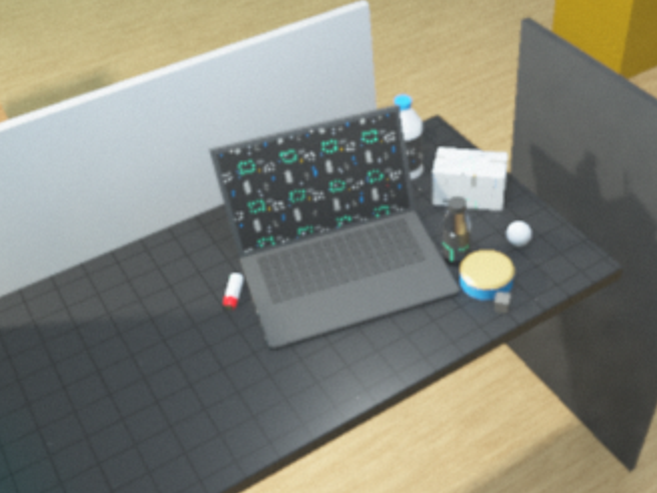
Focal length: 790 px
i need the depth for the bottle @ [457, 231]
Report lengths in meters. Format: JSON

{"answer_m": 1.24}

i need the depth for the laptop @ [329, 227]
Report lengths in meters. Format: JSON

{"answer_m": 1.37}

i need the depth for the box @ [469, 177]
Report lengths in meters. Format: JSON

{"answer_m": 1.36}

